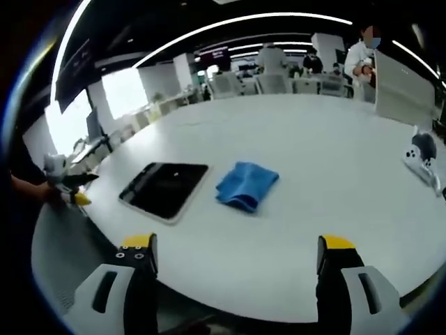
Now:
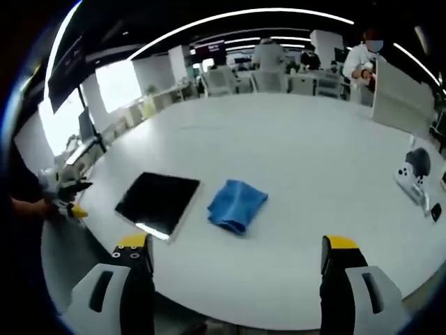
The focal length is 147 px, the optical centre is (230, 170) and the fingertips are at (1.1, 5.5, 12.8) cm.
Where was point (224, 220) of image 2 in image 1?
[234, 196]
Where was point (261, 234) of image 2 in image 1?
[272, 214]
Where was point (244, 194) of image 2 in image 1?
[254, 173]
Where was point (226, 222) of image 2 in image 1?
[236, 197]
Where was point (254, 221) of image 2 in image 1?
[265, 200]
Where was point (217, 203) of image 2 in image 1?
[225, 183]
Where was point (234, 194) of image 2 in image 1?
[243, 176]
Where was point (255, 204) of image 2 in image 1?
[265, 183]
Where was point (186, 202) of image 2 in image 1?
[193, 185]
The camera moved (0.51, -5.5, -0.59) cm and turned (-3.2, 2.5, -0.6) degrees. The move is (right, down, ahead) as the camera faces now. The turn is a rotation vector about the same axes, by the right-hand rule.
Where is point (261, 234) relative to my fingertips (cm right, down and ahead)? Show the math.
Match in image 1: (272, 214)
Lens distortion: too large to triangulate
Depth ≈ 22.5 cm
Right of the camera ≈ 5.1 cm
Down from the camera ≈ 10.6 cm
Offset = (right, down, depth) − fingertips = (5.1, 10.6, 22.5) − (1.1, 5.5, 12.8) = (4.0, 5.1, 9.7) cm
Between the fingers? no
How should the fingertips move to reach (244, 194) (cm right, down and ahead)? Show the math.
Match in image 1: (254, 173)
Lens distortion: small
Without the rotation = (254, 173) rotated by (3.2, -2.5, 0.6) degrees = (247, 165)
Shift in y = 165 − 194 = -29 px
Pixels from centre = 165 − 170 = -5 px
Depth = (focal length × move down − pixels from centre × move ahead) / shift = (147 × (-5.5) − (-5) × (-0.59)) / (-29) = (-808.5 − 2.95) / (-29) = -811.45 / (-29) = 28.0 cm
Right of the camera ≈ 2.7 cm
Down from the camera ≈ 4.4 cm
Offset = (right, down, depth) − fingertips = (2.7, 4.4, 28.0) − (1.1, 5.5, 12.8) = (1.6, -1.1, 15.2) cm
Between the fingers? no
